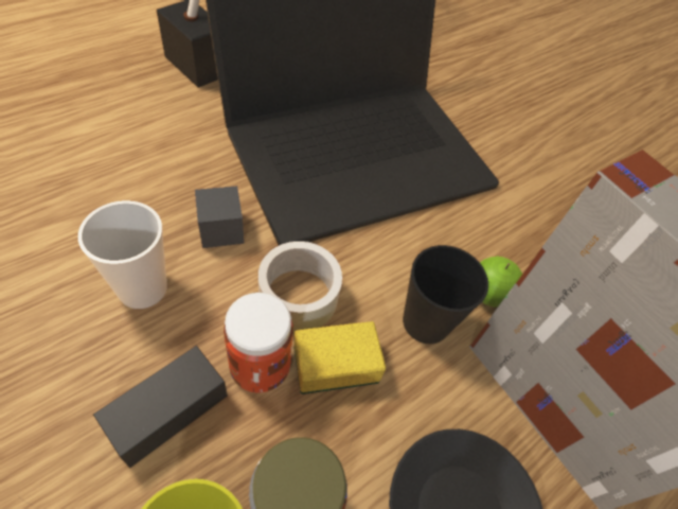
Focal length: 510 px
the cup at (444, 286) depth from viewpoint (centimeters) = 60.1
the laptop at (338, 112) depth from viewpoint (centimeters) = 80.2
nearer the camera, the block at (219, 216) or the spot at pixel (203, 82) = block at (219, 216)
the spot at pixel (375, 214) distance to camera (centimeters) = 69.0
depth of the spot at pixel (20, 84) (centimeters) = 77.8
estimated depth of the spot at pixel (336, 331) (centimeters) = 55.1
